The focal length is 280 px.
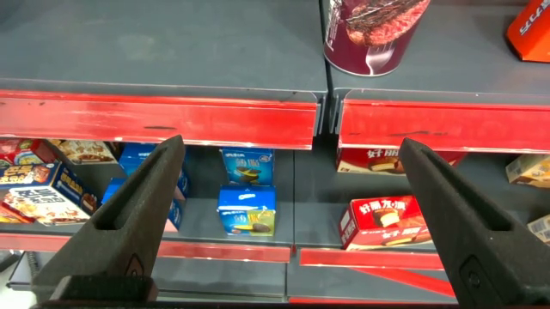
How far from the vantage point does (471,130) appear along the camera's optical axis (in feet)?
0.704

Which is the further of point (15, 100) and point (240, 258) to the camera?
point (240, 258)

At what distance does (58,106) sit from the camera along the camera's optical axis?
0.735ft

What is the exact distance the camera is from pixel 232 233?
1.735 ft

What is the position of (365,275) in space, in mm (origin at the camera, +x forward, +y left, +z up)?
(595, -198, -259)

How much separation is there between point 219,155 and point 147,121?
39.8cm

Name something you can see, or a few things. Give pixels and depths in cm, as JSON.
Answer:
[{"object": "maroon can", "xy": [370, 31], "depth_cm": 18.9}]

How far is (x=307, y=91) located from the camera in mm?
212

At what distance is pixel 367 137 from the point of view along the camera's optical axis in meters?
0.223

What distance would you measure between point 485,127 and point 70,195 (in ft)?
1.906

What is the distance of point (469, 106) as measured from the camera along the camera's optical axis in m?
0.205

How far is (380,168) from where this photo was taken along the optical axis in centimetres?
58.8

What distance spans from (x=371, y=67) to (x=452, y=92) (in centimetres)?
6.2

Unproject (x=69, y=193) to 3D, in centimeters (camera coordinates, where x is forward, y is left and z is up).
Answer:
(47.9, 34.8, -6.7)

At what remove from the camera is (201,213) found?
558mm

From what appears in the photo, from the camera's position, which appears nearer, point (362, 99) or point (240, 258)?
point (362, 99)

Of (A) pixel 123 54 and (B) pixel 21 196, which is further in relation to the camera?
(B) pixel 21 196

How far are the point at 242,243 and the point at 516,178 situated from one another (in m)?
0.578
